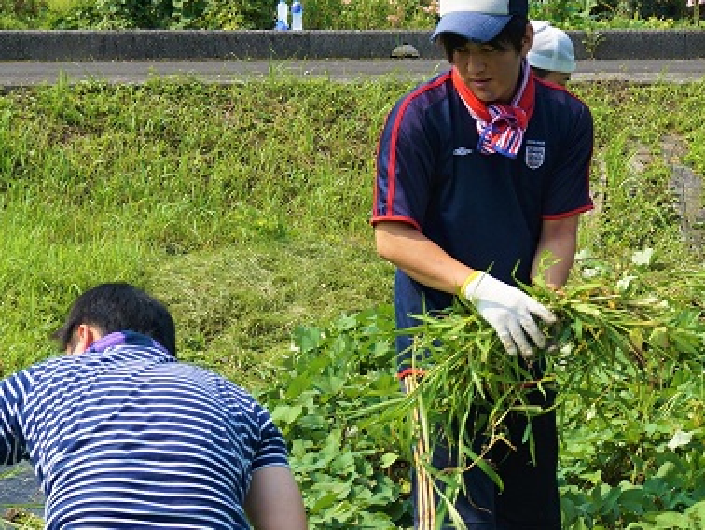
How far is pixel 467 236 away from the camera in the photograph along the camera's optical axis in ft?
13.1

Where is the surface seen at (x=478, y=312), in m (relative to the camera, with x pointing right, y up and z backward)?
(0.29, -0.11, -3.80)

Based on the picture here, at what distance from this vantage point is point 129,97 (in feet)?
32.5

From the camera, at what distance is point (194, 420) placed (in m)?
2.88

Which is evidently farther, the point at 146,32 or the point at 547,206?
the point at 146,32

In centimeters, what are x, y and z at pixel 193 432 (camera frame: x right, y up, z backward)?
(-27, -29, -286)

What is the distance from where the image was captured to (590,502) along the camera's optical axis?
16.0 ft

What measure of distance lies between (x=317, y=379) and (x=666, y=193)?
3707mm

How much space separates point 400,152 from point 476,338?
0.47 metres

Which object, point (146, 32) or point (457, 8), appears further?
point (146, 32)

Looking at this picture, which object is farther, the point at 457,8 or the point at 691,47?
the point at 691,47

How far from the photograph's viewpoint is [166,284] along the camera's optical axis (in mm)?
7543

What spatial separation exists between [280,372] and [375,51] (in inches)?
259

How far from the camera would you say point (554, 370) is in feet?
13.2

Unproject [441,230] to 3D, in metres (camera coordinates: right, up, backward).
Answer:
(0.21, 0.08, -4.00)

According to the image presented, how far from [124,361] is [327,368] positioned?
2.81 meters

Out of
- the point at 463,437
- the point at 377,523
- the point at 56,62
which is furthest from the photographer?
the point at 56,62

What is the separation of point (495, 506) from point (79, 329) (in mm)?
1222

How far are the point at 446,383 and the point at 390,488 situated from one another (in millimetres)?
1086

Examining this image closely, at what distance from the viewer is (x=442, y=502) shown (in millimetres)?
3870

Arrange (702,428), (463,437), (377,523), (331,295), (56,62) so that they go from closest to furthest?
1. (463,437)
2. (377,523)
3. (702,428)
4. (331,295)
5. (56,62)

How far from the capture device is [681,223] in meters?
8.63

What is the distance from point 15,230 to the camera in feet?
27.1
